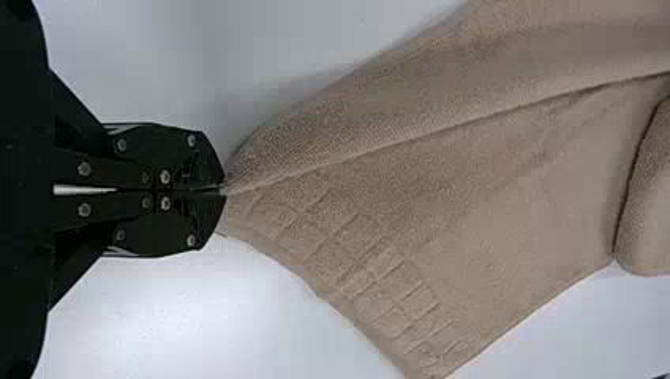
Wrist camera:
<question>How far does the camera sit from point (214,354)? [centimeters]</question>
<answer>Approx. 27.4 centimetres.</answer>
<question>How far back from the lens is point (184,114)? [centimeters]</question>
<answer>Approx. 22.8 centimetres.</answer>
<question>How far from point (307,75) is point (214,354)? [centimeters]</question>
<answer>Approx. 23.0 centimetres.</answer>
